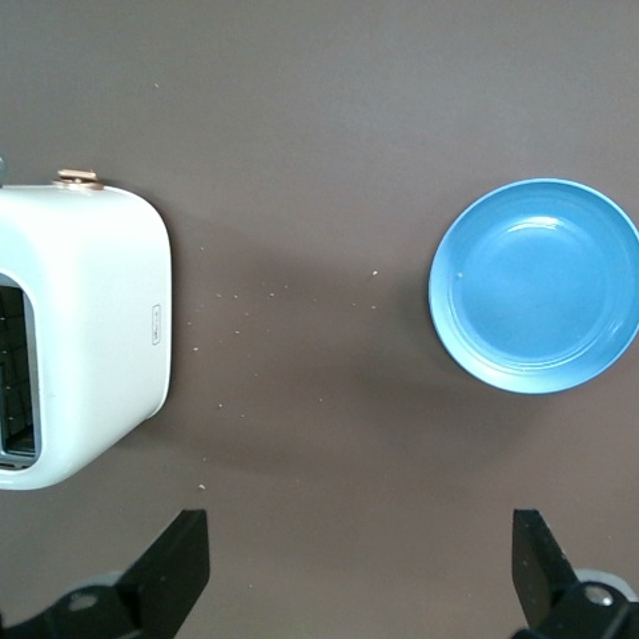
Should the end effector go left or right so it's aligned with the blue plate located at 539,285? right
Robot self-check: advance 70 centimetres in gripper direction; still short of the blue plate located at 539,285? No.
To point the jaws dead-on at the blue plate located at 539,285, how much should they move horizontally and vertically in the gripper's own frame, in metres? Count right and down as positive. (0.15, -0.07)
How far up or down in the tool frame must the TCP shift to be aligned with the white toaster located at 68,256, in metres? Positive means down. -0.09
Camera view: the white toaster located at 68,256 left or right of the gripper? left
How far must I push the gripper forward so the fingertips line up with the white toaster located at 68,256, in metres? 0.19
